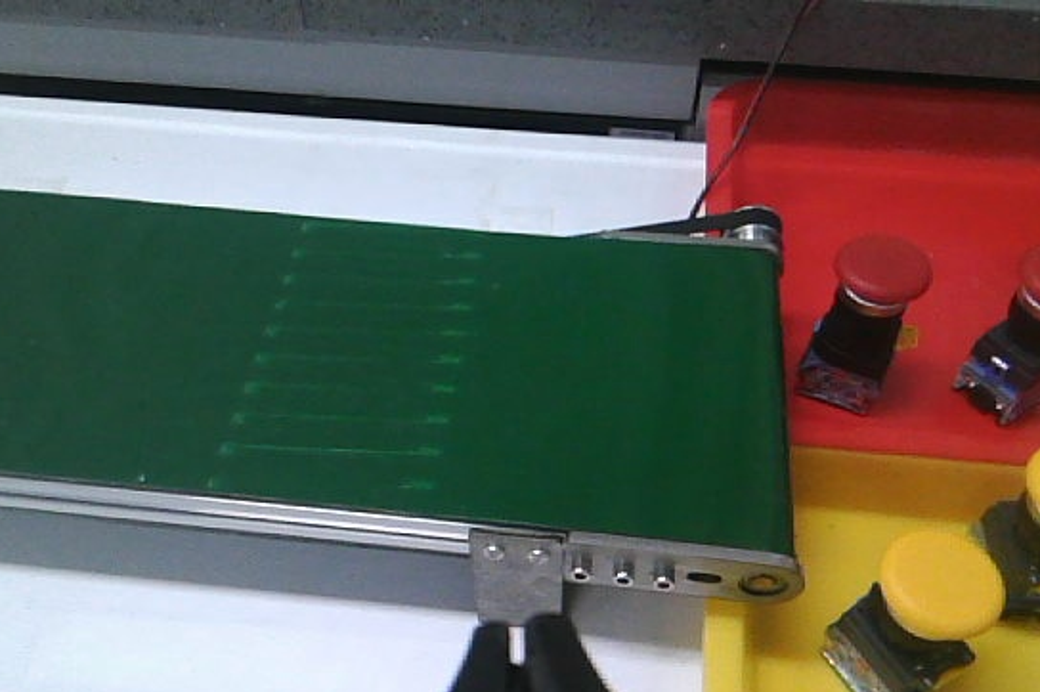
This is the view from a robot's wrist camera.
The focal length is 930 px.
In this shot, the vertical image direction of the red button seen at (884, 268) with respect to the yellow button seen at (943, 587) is up.
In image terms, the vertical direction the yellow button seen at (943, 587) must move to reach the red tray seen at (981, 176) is up.
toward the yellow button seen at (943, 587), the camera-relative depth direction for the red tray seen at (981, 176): closer
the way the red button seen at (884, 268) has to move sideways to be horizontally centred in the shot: left.
